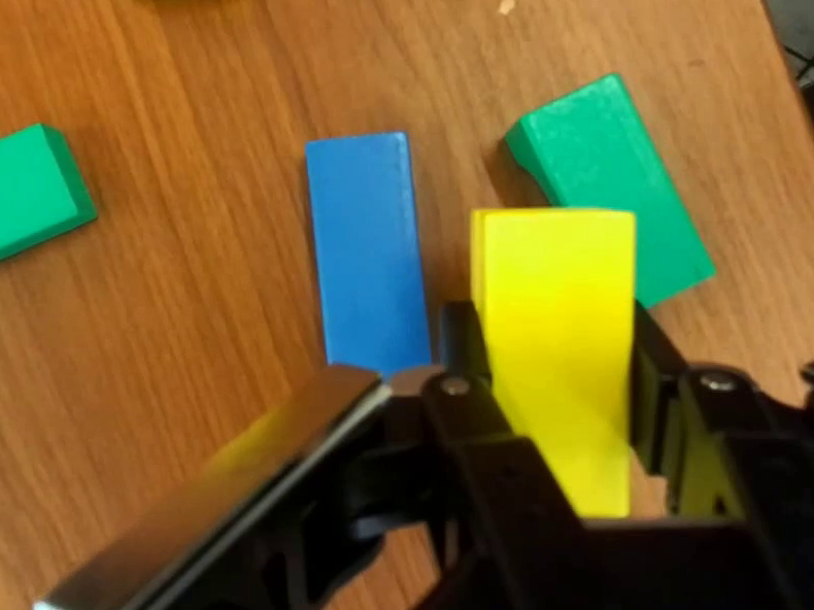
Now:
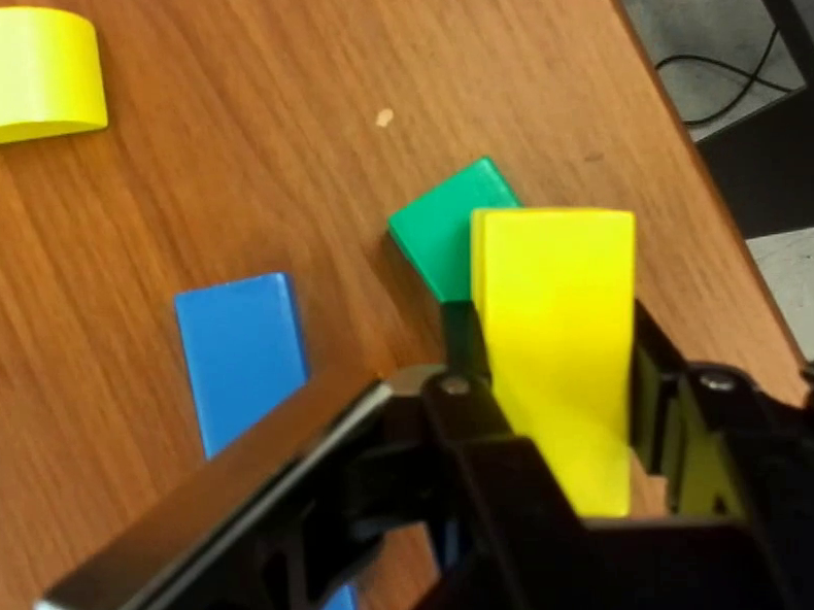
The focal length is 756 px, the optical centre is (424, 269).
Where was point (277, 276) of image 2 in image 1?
[398, 135]
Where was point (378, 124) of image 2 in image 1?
[500, 11]
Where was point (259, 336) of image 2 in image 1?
[379, 185]
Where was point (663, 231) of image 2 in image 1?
[751, 138]
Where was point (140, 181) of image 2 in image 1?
[277, 41]
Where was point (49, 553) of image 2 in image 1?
[167, 364]
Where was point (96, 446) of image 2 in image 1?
[217, 275]
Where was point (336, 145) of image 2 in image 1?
[459, 27]
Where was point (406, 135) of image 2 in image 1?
[525, 24]
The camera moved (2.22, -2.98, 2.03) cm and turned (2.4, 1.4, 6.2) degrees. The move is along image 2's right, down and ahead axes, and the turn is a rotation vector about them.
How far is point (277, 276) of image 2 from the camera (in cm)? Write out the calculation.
Match in image 1: (398, 135)
Lens distortion: small
Corrected for the turn = (398, 135) rotated by (-2.4, -1.4, -6.2) degrees = (367, 172)
Parallax in y = 172 - 276 = -104 px
Pixels from centre = 172 - 269 = -97 px
Depth = (focal length * move down - pixels from centre * move ahead) / parallax = (756 * (-2.98) - (-97) * 2.03) / (-104) = (-2252.88 - (-196.91)) / (-104) = -2055.97 / (-104) = 19.8 cm
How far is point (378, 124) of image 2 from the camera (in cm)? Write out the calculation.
Match in image 1: (500, 11)
Lens distortion: small
Corrected for the turn = (500, 11) rotated by (-2.4, -1.4, -6.2) degrees = (454, 41)
Parallax in y = 41 - 124 = -83 px
Pixels from centre = 41 - 269 = -228 px
Depth = (focal length * move down - pixels from centre * move ahead) / parallax = (756 * (-2.98) - (-228) * 2.03) / (-83) = (-2252.88 - (-462.84)) / (-83) = -1790.04 / (-83) = 21.6 cm
